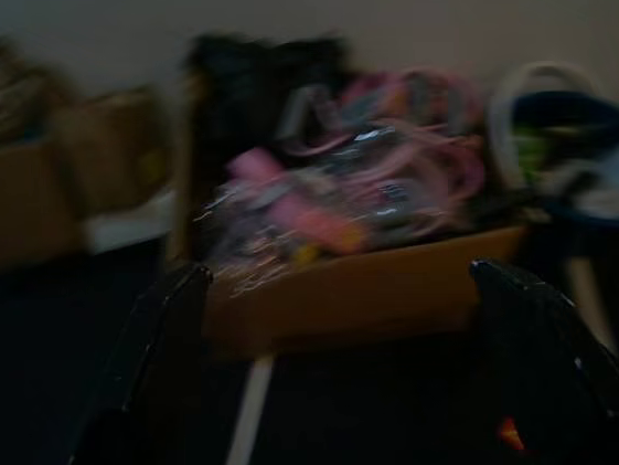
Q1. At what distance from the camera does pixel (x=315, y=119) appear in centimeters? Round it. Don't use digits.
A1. seventy-four centimetres

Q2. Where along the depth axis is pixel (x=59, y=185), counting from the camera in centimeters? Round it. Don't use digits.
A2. eighty-five centimetres

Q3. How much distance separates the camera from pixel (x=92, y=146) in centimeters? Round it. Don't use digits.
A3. eighty-three centimetres

